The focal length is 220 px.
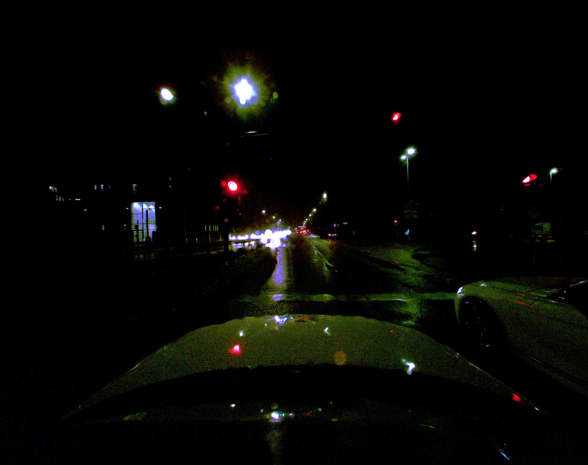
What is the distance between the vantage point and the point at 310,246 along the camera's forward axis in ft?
68.4

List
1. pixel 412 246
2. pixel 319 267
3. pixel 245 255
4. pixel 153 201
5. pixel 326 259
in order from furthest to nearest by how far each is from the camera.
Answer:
pixel 153 201 → pixel 412 246 → pixel 326 259 → pixel 245 255 → pixel 319 267

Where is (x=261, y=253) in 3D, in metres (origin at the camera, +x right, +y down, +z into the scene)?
(-2.24, 1.33, 13.35)

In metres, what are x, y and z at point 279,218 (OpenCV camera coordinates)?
(-3.61, -2.46, 42.18)

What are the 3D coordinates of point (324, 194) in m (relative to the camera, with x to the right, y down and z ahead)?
(6.49, -8.70, 53.50)

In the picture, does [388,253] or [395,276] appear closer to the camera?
[395,276]

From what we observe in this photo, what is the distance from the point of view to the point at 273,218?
42.3m

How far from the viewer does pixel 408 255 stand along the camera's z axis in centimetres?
1288

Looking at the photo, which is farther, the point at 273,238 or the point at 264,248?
the point at 273,238

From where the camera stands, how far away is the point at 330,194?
58.3 m

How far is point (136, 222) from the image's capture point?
2719 cm

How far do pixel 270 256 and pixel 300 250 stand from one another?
4.23 meters

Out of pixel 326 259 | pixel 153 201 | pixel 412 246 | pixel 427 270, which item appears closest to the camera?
pixel 427 270

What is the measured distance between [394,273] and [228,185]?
280 inches

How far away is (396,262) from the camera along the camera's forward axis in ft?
33.9

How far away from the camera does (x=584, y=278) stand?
6.29ft

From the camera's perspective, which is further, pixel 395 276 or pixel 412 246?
pixel 412 246

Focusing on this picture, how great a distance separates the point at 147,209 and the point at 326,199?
4090 centimetres

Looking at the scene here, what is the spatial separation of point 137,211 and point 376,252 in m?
29.1

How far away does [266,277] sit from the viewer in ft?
24.7

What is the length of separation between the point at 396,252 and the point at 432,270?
6415 mm

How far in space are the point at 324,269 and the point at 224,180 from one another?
5.35 m

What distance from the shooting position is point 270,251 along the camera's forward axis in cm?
1506
